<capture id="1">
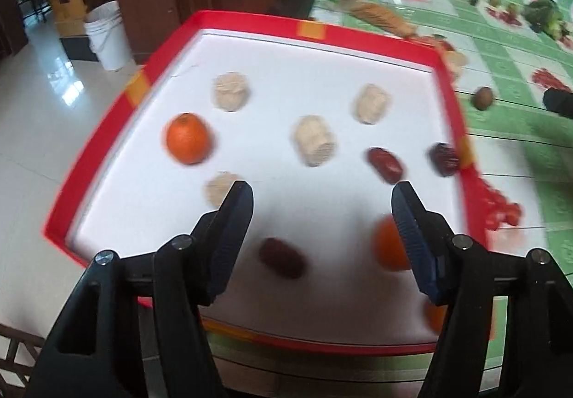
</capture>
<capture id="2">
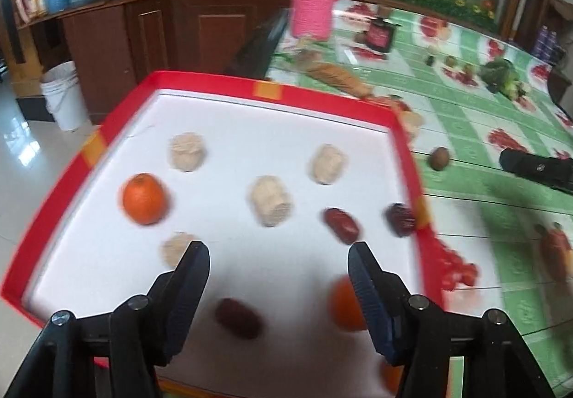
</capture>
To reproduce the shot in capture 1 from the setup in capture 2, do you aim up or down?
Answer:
down
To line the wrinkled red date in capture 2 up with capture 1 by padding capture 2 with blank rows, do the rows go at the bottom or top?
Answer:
bottom
